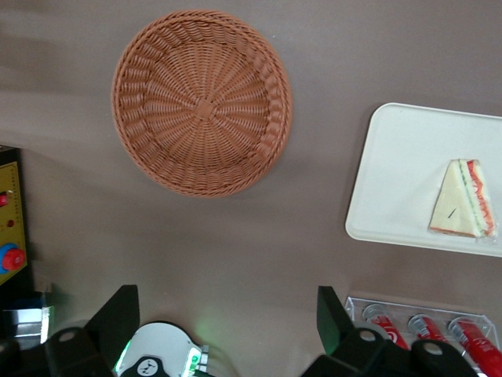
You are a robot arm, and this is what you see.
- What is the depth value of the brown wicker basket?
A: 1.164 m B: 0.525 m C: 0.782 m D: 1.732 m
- B: 0.525 m
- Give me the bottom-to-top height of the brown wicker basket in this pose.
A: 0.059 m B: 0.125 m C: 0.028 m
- A: 0.059 m
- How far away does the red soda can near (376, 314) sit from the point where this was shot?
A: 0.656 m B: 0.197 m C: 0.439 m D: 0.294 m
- A: 0.656 m
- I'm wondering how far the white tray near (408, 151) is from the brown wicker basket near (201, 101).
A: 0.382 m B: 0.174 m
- A: 0.382 m
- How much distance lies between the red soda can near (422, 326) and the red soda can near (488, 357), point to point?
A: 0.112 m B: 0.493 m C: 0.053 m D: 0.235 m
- A: 0.112 m
